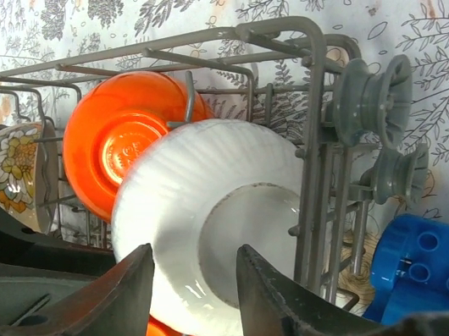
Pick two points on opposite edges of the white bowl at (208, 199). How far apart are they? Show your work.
Real span ≈ 9.9 cm
Edge pixels: (194, 335), (214, 119)
Apparent span = √((214 - 194)² + (335 - 119)²) = 217 px
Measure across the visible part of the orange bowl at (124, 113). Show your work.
Real span ≈ 9.3 cm
Edge pixels: (73, 190), (159, 74)
Apparent span = √((159 - 73)² + (190 - 74)²) = 144 px
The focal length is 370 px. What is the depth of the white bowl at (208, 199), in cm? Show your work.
Distance = focal length · real span / apparent span = 370 · 9.9 / 217 = 16.9 cm
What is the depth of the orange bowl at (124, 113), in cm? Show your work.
Distance = focal length · real span / apparent span = 370 · 9.3 / 144 = 23.9 cm
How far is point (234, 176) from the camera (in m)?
0.159
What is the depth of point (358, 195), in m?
0.178
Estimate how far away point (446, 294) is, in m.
0.168
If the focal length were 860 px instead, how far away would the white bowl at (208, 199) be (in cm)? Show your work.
Distance = focal length · real span / apparent span = 860 · 9.9 / 217 = 39.2 cm
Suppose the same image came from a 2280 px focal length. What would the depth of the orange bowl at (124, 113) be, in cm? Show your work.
Distance = focal length · real span / apparent span = 2280 · 9.3 / 144 = 147.2 cm
